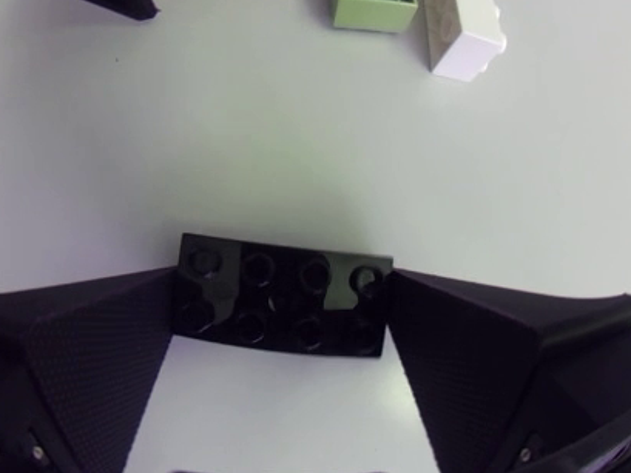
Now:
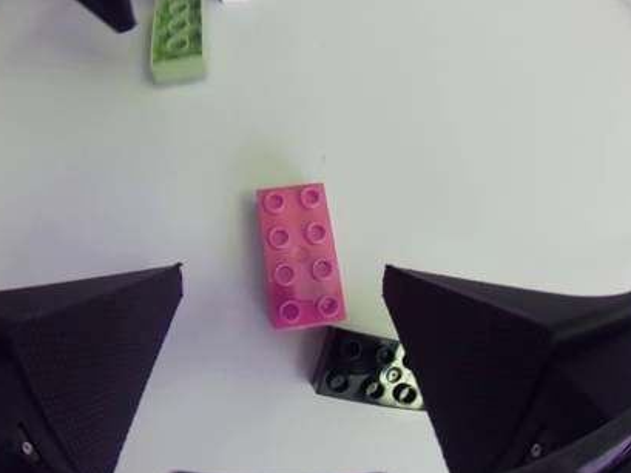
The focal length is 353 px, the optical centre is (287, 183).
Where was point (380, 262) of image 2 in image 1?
hidden
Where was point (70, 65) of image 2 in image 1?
[151, 141]
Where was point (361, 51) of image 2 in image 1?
[587, 203]
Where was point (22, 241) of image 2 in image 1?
hidden
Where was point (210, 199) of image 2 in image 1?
[406, 428]
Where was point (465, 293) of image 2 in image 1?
on the gripper
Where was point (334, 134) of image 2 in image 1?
hidden
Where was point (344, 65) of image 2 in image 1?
[573, 227]
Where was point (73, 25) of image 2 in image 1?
[151, 46]
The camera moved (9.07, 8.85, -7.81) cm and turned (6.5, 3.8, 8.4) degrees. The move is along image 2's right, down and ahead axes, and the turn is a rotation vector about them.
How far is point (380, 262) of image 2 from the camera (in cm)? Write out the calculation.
In image 1: hidden, so can't triangulate
Estimated depth ~ 16.7 cm
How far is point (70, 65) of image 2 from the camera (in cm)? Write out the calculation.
In image 1: (151, 141)
Lens distortion: too large to triangulate
Estimated depth ~ 20.0 cm
